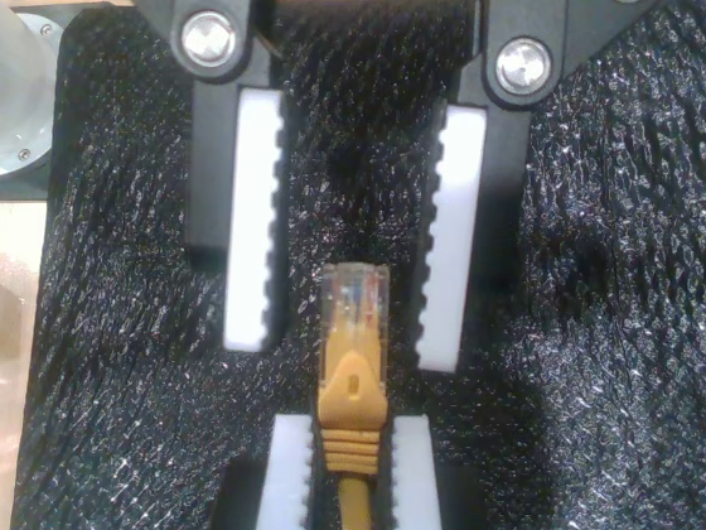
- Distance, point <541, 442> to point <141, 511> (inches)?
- 8.6 inches
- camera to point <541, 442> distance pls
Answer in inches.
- 14.3 inches
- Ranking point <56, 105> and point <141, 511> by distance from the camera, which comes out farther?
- Point <56, 105>
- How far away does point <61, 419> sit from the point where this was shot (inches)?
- 16.3 inches
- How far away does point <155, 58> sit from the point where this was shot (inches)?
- 17.3 inches
